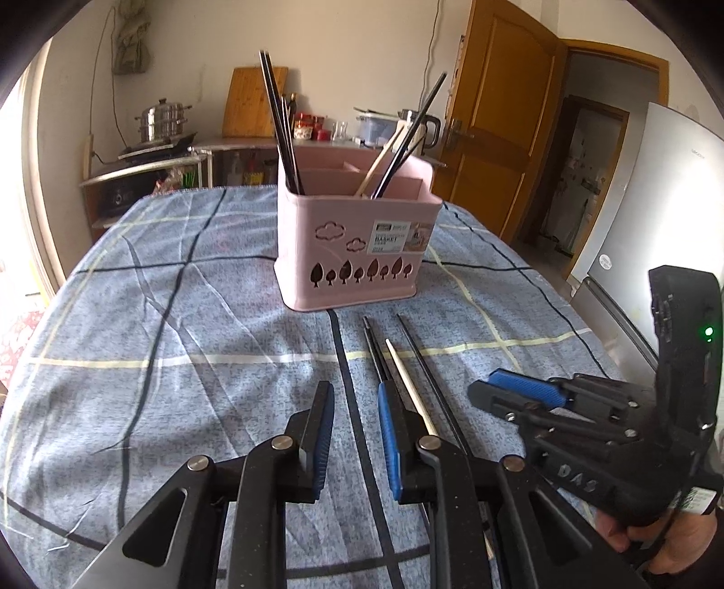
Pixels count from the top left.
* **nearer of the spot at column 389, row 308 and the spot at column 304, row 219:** spot at column 304, row 219
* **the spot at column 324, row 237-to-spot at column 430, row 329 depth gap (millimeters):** 46
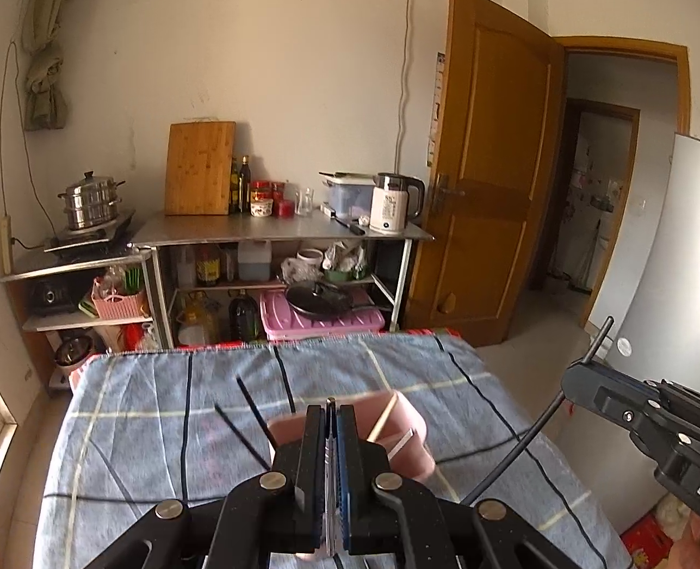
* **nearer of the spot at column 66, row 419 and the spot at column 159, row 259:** spot at column 66, row 419
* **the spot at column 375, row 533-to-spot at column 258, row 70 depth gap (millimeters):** 1228
